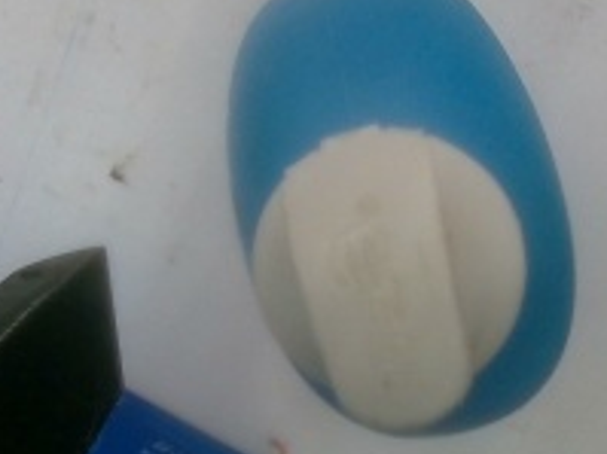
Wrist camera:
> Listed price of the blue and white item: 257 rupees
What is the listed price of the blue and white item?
The listed price is 257 rupees.
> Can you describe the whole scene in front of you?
A smooth, egg-shaped blue object with an off-white disc and raised bar fills much of the right side of a pale, slightly marked surface. A dark, angular piece, probably part of your gripper, comes in from the left. Part of a darker blue item shows at the bottom edge.
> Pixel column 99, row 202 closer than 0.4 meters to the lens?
yes
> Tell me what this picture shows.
It shows a close, blurry view of a rounded blue object with an off-white round part that has a raised bar across it, against a pale surface.
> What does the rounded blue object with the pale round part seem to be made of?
It seems to be made of smooth plastic.
